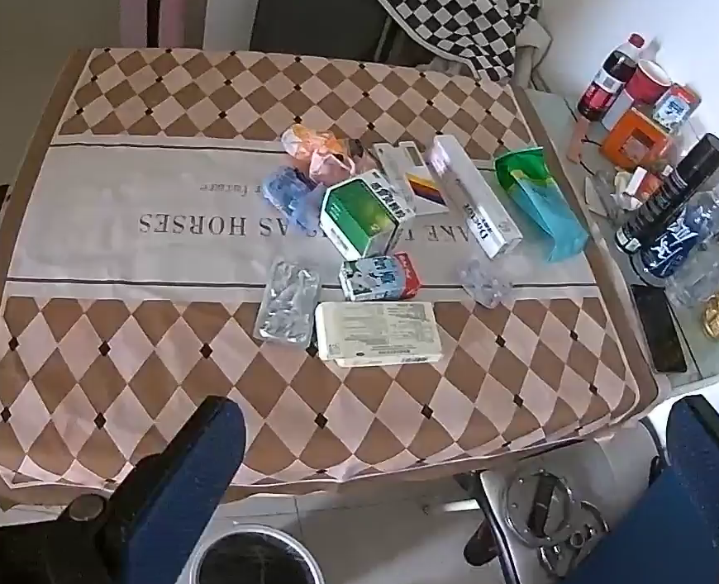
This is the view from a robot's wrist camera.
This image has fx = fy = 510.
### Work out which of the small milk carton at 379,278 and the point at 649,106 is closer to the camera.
The small milk carton at 379,278

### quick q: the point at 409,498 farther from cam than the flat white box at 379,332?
Yes

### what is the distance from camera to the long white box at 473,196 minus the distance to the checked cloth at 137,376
0.183 meters

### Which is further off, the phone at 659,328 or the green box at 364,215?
The phone

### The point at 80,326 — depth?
0.509 meters

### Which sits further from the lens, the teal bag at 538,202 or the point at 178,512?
The teal bag at 538,202

